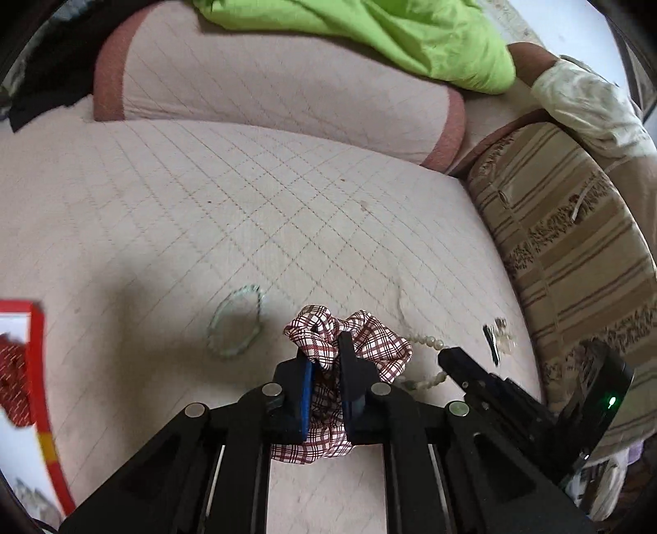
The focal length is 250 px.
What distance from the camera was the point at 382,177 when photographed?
40.5 centimetres

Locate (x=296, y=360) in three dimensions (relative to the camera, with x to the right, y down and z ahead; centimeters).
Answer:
(-1.3, 3.5, 9.9)

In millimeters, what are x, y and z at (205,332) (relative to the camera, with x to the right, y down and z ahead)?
(-104, 50, 195)

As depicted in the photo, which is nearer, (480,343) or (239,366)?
(239,366)

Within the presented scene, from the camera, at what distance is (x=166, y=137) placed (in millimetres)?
272

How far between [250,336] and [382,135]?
0.434m

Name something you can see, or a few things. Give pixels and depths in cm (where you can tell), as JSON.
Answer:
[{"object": "pale green bead bracelet", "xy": [236, 325]}, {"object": "plaid scrunchie", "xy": [380, 346], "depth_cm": 12.9}, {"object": "pink quilted cushion", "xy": [246, 214], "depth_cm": 26.3}, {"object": "red box", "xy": [39, 370]}]

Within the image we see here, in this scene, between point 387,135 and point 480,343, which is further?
point 387,135

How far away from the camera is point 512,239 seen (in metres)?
0.445

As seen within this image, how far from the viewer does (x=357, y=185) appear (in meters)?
0.365

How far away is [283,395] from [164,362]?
0.505 feet

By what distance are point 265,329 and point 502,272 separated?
1.581 feet

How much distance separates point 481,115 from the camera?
451mm

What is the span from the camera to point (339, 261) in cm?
28.4

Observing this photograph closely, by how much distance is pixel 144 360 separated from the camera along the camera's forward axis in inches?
6.32

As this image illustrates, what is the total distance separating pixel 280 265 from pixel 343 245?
3.32 inches

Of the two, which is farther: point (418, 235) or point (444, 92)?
point (444, 92)

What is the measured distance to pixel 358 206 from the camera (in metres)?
0.339
